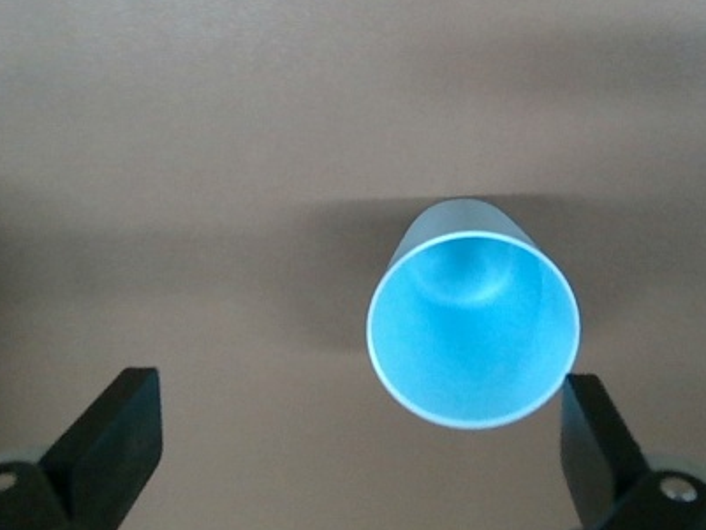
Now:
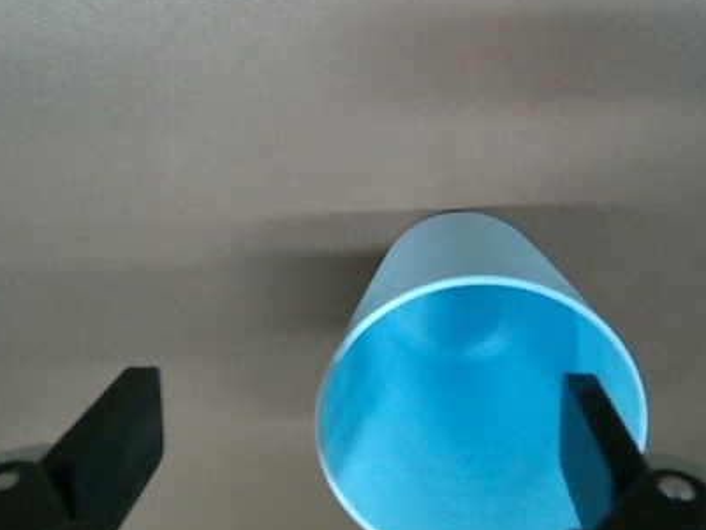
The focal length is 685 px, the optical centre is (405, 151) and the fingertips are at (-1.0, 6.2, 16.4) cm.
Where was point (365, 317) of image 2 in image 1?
[390, 271]
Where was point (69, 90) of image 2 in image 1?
[181, 109]
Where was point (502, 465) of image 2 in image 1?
[488, 369]
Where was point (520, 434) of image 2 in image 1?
[502, 350]
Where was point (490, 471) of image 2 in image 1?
[480, 373]
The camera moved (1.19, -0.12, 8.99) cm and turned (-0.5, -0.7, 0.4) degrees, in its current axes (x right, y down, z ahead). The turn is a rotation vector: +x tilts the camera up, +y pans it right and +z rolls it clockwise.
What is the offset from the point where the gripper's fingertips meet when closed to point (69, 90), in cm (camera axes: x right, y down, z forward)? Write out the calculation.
Match in image 1: (181, 109)
Lens distortion: small
Without the rotation = (181, 109) rotated by (0.5, 0.7, -0.4) degrees = (190, 105)
Disparity in x = 190 - 69 = 121 px
Pixels from centre = 190 - 405 = -215 px
Depth = (focal length · move right - pixels from centre · move ahead) / disparity = (685 · 1.19 - (-215) · 8.99) / 121 = (815.15 - (-1932.85)) / 121 = 2748 / 121 = 22.7 cm
Right of the camera = (x - centre x) · depth / focal length = (69 - 405) · 22.7 / 685 = -11.1 cm
Down from the camera = (y - centre y) · depth / focal length = (90 - 151) · 22.7 / 685 = -2.0 cm
Offset = (right, down, depth) - fingertips = (-11.1, -2.0, 22.7) - (-1.0, 6.2, 16.4) = (-10.1, -8.2, 6.3) cm
Between the fingers? no
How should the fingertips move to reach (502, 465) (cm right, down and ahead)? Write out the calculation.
Match in image 1: (488, 369)
Lens distortion: small
Without the rotation = (488, 369) rotated by (0.5, 0.7, -0.4) degrees = (498, 362)
Disparity in y = 362 - 465 = -103 px
Pixels from centre = 362 - 151 = 211 px
Depth = (focal length · move down - pixels from centre · move ahead) / disparity = (685 · (-0.12) - 211 · 8.99) / (-103) = (-82.2 - 1896.89) / (-103) = -1979.09 / (-103) = 19.2 cm
Right of the camera = (x - centre x) · depth / focal length = (502 - 405) · 19.2 / 685 = 2.7 cm
Down from the camera = (y - centre y) · depth / focal length = (465 - 151) · 19.2 / 685 = 8.8 cm
Offset = (right, down, depth) - fingertips = (2.7, 8.8, 19.2) - (-1.0, 6.2, 16.4) = (3.7, 2.6, 2.8) cm
Between the fingers? no
